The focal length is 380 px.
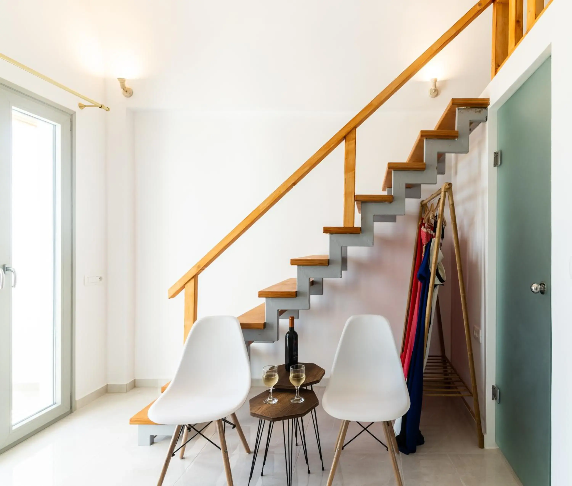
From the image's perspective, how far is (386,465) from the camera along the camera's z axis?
2.28m

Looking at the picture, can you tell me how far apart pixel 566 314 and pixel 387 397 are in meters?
0.98

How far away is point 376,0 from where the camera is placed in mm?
3391

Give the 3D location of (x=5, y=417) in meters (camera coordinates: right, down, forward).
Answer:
(-1.83, 1.14, 2.47)

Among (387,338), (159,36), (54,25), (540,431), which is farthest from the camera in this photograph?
(159,36)

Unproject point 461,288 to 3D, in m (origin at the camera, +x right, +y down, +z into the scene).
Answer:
(1.18, 0.31, 2.55)

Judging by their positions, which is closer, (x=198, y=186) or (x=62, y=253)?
(x=62, y=253)

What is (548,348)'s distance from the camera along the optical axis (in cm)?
177

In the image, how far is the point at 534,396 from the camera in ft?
6.27

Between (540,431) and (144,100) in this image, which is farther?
(144,100)

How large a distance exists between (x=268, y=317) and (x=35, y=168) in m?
2.08

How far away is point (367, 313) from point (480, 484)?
5.38 feet

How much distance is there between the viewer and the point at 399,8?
3385 mm

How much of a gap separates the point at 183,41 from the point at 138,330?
2.76 meters

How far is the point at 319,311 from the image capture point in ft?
11.7

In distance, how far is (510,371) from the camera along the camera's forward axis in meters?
2.21

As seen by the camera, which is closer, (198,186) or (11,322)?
(11,322)

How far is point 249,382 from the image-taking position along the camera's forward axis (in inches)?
87.7

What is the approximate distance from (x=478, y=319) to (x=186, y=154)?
2872 mm

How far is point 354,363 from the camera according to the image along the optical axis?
2.34m

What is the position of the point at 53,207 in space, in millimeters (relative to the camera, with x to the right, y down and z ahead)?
(-1855, -283, 3016)

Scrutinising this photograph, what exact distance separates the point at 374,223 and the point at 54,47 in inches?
119

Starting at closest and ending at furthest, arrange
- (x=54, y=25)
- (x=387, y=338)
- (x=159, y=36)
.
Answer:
(x=387, y=338), (x=54, y=25), (x=159, y=36)
